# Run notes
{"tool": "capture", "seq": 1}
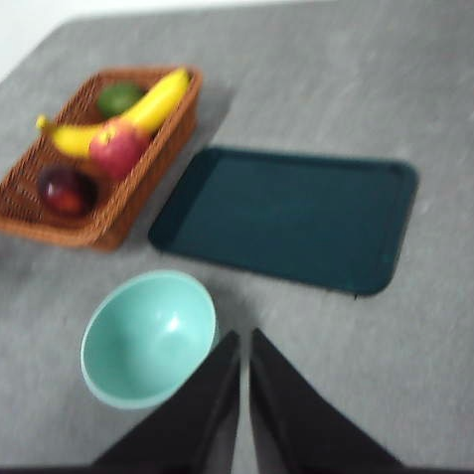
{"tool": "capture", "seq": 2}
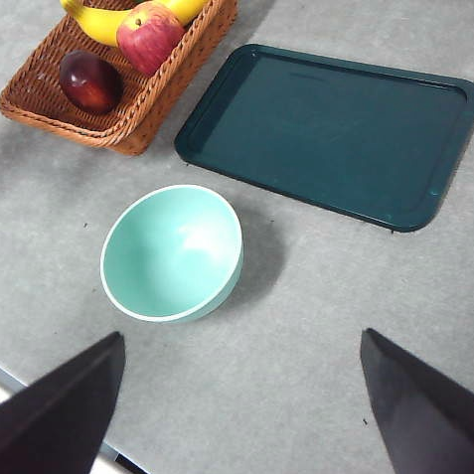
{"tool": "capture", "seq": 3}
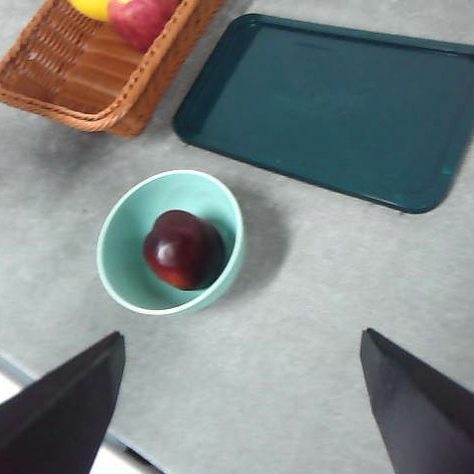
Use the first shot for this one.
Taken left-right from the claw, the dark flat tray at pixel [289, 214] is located 2.0 inches right.
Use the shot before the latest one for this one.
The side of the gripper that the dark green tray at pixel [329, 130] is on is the right.
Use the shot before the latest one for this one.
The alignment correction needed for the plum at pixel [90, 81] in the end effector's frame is 6.4 inches left and 2.1 inches up.
